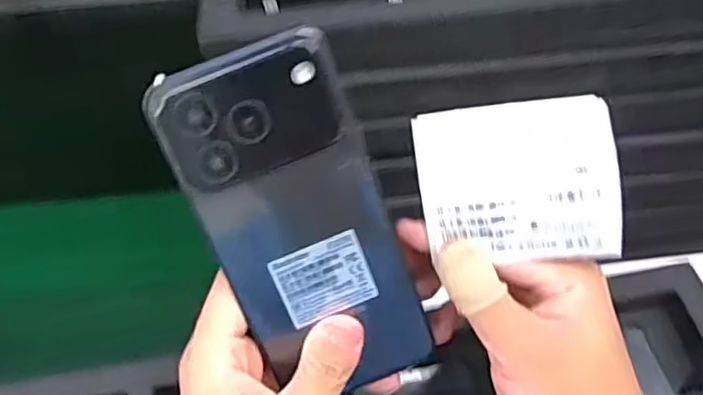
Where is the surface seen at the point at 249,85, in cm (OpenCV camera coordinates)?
(-4.0, -4.3, 25.0)

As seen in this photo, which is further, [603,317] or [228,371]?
[603,317]

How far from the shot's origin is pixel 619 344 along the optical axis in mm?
297

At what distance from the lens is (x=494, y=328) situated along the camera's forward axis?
28.5 cm

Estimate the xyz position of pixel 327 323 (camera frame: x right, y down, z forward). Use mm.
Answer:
(-11, 55, 279)

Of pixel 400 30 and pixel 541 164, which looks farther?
pixel 400 30

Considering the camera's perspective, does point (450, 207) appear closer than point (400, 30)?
Yes

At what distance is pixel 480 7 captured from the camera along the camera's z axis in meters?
0.328

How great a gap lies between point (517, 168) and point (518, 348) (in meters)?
0.078

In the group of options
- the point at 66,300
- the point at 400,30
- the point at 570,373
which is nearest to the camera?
the point at 570,373

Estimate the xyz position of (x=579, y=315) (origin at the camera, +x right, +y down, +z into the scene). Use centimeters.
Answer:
(10.2, 5.3, 28.8)

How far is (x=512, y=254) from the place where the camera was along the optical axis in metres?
0.292

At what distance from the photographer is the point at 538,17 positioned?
32.7cm

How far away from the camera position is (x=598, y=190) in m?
0.277

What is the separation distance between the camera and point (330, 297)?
286 mm

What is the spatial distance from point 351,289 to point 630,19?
0.198 metres

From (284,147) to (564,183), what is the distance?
0.399ft

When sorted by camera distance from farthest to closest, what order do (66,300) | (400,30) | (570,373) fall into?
1. (66,300)
2. (400,30)
3. (570,373)

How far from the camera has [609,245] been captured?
0.284 metres

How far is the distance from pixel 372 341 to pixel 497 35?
6.59 inches

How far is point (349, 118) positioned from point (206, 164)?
61 millimetres

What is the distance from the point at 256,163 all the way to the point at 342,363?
94 mm

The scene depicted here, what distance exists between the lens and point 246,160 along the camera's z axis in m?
0.258
